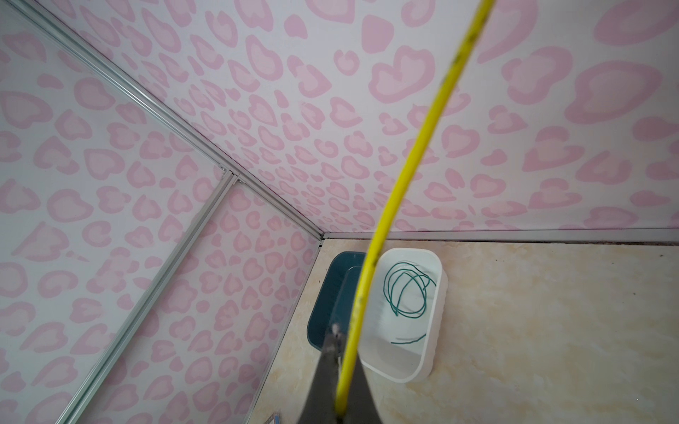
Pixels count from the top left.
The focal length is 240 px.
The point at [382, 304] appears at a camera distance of 58cm.
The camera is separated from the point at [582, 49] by 24cm.
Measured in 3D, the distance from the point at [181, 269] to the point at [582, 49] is 88cm.
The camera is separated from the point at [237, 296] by 78cm.
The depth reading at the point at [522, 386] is 36cm.
